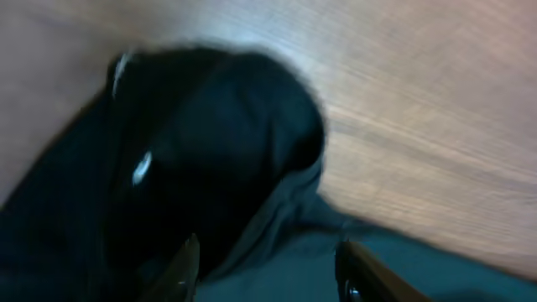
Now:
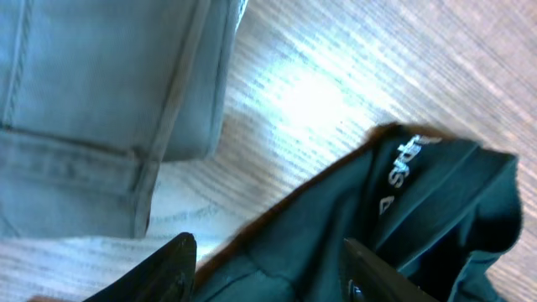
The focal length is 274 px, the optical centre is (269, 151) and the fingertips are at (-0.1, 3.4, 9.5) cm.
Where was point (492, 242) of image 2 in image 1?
[303, 157]
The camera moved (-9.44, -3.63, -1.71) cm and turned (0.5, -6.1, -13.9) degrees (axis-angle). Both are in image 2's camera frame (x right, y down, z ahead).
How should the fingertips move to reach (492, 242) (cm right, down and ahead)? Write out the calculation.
Match in image 1: (303, 157)
Lens distortion: small
Corrected for the turn = (303, 157) rotated by (-0.5, 6.1, 13.9) degrees = (330, 171)
Disparity in x = 330 - 492 = -162 px
Pixels from centre = 330 - 269 = 61 px
Depth = (focal length * move right - pixels from centre * move ahead) / disparity = (274 * (-9.44) - 61 * (-1.71)) / (-162) = (-2586.56 - (-104.31)) / (-162) = -2482.25 / (-162) = 15.3 cm
Right of the camera ≈ 12.7 cm
Down from the camera ≈ 5.2 cm
From the fingertips = (right, down, depth) - fingertips = (12.7, 5.2, 15.3) - (-0.1, 3.4, 9.5) = (12.8, 1.8, 5.8) cm
Between the fingers? no
